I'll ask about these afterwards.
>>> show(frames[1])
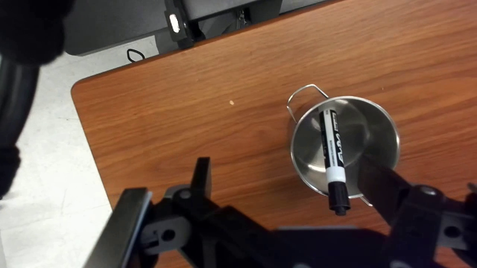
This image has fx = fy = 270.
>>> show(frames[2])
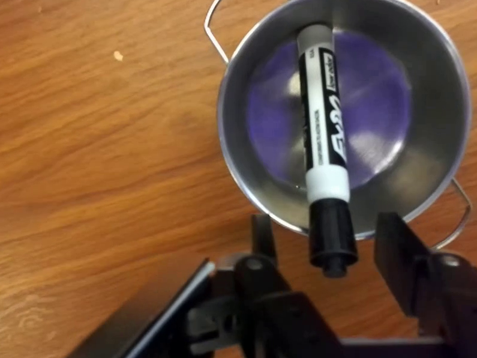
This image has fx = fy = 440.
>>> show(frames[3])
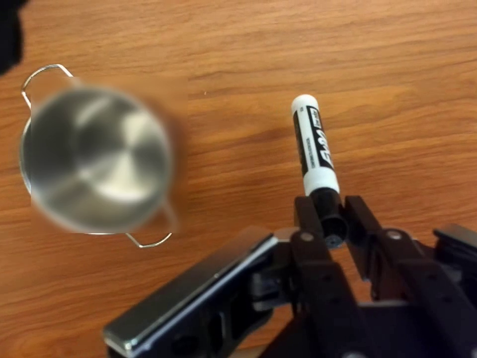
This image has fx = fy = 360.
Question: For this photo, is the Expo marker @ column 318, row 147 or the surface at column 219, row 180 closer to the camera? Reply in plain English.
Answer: For the Expo marker @ column 318, row 147 versus the surface at column 219, row 180, closer to the camera is the Expo marker @ column 318, row 147.

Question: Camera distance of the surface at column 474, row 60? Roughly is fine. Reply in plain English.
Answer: The depth of the surface at column 474, row 60 is 29 cm.

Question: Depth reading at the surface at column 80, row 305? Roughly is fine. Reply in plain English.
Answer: From the lens, the surface at column 80, row 305 is about 34 cm away.

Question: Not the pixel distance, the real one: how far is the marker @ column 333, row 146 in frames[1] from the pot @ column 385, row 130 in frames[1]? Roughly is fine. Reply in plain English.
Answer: The actual distance between the marker @ column 333, row 146 in frames[1] and the pot @ column 385, row 130 in frames[1] is close to 5 cm.

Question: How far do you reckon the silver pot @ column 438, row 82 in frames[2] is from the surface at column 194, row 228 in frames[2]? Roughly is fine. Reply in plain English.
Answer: The segment joining the silver pot @ column 438, row 82 in frames[2] and the surface at column 194, row 228 in frames[2] has a length of 15 cm.

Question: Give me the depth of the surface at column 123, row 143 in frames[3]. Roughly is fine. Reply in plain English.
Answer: Seen from the camera, the surface at column 123, row 143 in frames[3] lies at a depth of 30 cm.

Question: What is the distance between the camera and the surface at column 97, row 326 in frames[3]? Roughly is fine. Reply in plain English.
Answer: The surface at column 97, row 326 in frames[3] has a depth from the camera of 35 cm.

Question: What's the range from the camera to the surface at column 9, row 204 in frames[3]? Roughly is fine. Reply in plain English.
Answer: Looking through the camera, the surface at column 9, row 204 in frames[3] is about 32 cm away.

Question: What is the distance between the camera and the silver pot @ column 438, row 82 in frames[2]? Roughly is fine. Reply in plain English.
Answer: Looking through the camera, the silver pot @ column 438, row 82 in frames[2] is about 17 cm away.

